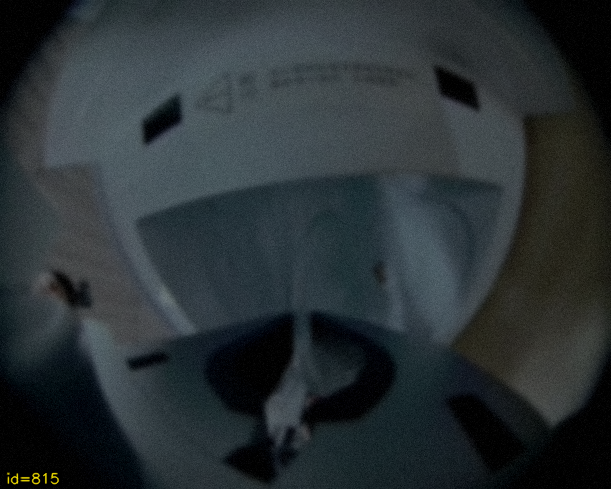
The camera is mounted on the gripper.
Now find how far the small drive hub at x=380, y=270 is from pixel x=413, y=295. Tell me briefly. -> 3.1 inches or so.
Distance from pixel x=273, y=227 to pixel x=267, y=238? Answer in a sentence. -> I get 1.1 inches.
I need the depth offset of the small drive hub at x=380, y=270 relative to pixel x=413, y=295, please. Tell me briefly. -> Around 3.1 inches deeper.
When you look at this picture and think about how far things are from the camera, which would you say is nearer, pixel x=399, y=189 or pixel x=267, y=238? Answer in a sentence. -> Pixel x=399, y=189 is nearer the lens.
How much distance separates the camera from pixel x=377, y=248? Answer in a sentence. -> The depth is 8.2 inches.
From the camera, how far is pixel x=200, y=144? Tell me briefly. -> 1.3 inches or so.
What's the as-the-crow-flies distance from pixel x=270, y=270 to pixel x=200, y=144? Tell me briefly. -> 10.9 inches
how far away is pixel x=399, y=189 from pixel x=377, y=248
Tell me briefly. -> ~4.0 inches
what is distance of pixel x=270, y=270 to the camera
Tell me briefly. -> 11.5 inches or so.
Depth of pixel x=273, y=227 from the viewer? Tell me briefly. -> Roughly 11.6 inches.
